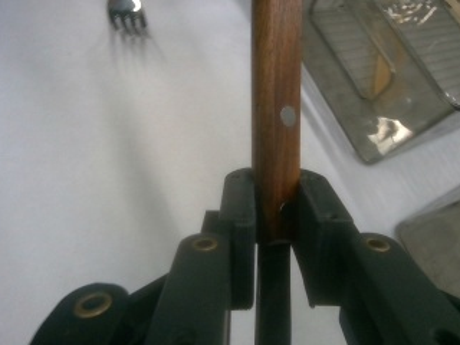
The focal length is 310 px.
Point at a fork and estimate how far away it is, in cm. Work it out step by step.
Position in the image: (125, 20)
Opposite edges: (109, 17), (144, 17)
Size in pixels = 144 - 109 = 35 px
Physical size ≈ 2.2 cm
Depth = focal length * physical size / size in pixels = 310 * 2.2 / 35 = 19.5 cm
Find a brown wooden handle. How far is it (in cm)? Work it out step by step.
Position in the image: (276, 125)
Opposite edges: (252, 121), (299, 121)
Size in pixels = 299 - 252 = 47 px
Physical size ≈ 1.2 cm
Depth = focal length * physical size / size in pixels = 310 * 1.2 / 47 = 7.9 cm
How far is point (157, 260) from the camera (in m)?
0.16
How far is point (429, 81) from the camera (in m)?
0.17
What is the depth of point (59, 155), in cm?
16.4
